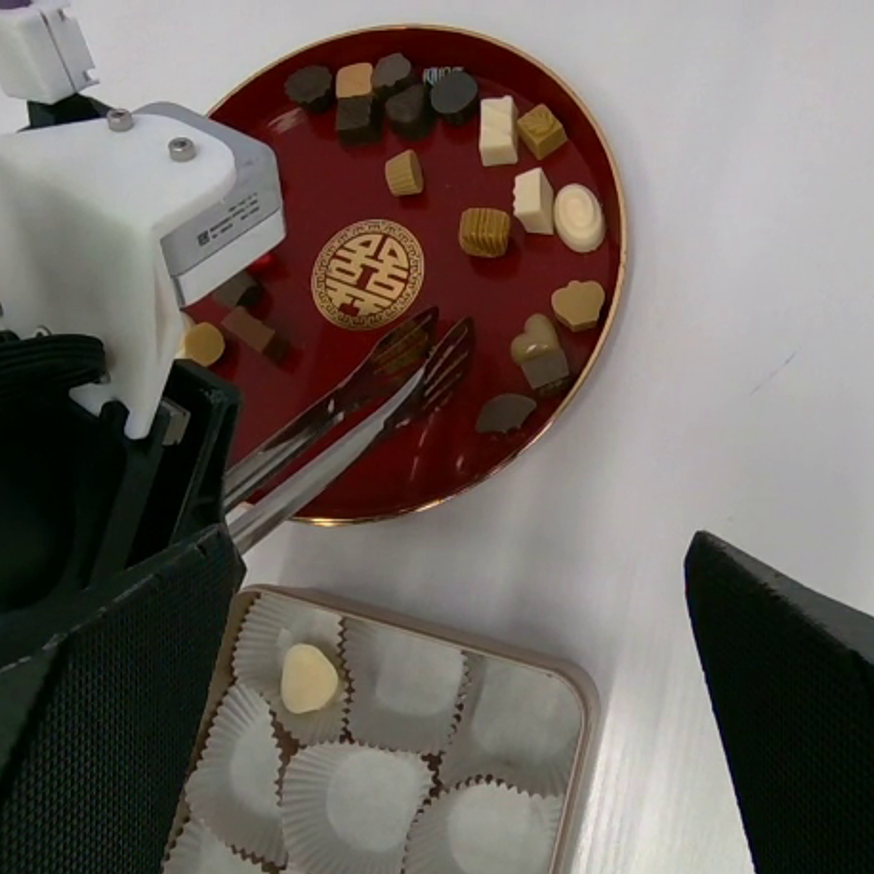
The red round plate @ <334, 186> left or right of gripper?
left
From the red round plate @ <334, 186>, in which camera directions and by how much does the chocolate @ <457, 94> lie? Left/right, up/down, forward/back please. (in mm) Count right and up and forward as positive.
(+75, +49, -16)
